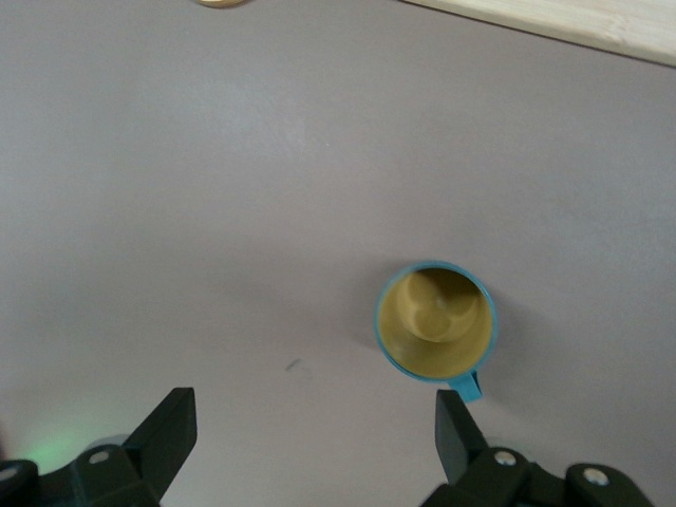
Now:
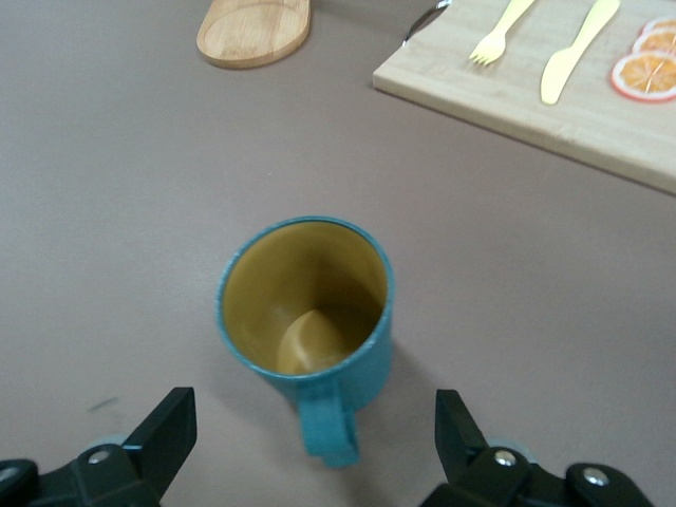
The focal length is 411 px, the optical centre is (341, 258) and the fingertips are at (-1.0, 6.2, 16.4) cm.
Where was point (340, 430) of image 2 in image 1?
[474, 390]
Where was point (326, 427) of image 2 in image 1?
[467, 393]
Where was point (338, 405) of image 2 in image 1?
[472, 382]
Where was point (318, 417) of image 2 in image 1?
[462, 390]
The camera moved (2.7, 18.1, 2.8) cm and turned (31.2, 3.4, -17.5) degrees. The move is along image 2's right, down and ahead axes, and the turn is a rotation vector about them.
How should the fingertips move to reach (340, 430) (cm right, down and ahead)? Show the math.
Same point in image 1: (474, 390)
Lens distortion: small
Corrected for the turn = (474, 390) rotated by (-31.2, -3.4, 17.5) degrees = (393, 777)
Disparity in y = 777 - 430 = 347 px
Pixels from centre = 777 - 258 = 519 px
Depth = (focal length · move down - pixels from centre · move ahead) / disparity = (411 · 18.1 - 519 · 2.8) / 347 = (7439.1 - 1453.2) / 347 = 5985.9 / 347 = 17.3 cm
Right of the camera = (x - centre x) · depth / focal length = (340 - 341) · 17.3 / 411 = 0.0 cm
Down from the camera = (y - centre y) · depth / focal length = (430 - 258) · 17.3 / 411 = 7.2 cm
From the fingertips = (right, down, depth) - fingertips = (0.0, 7.2, 17.3) - (-1.0, 6.2, 16.4) = (1.0, 1.0, 0.9) cm
Is that point where the fingertips would close? maybe
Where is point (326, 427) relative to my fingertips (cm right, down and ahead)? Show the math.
Same point in image 1: (467, 393)
Lens distortion: small
Corrected for the turn = (467, 393) rotated by (-31.2, -3.4, 17.5) degrees = (382, 780)
Disparity in y = 780 - 427 = 353 px
Pixels from centre = 780 - 258 = 522 px
Depth = (focal length · move down - pixels from centre · move ahead) / disparity = (411 · 18.1 - 522 · 2.8) / 353 = (7439.1 - 1461.6) / 353 = 5977.5 / 353 = 16.9 cm
Right of the camera = (x - centre x) · depth / focal length = (326 - 341) · 16.9 / 411 = -0.6 cm
Down from the camera = (y - centre y) · depth / focal length = (427 - 258) · 16.9 / 411 = 6.9 cm
From the fingertips = (right, down, depth) - fingertips = (-0.6, 6.9, 16.9) - (-1.0, 6.2, 16.4) = (0.4, 0.7, 0.5) cm
Is that point where the fingertips would close? yes
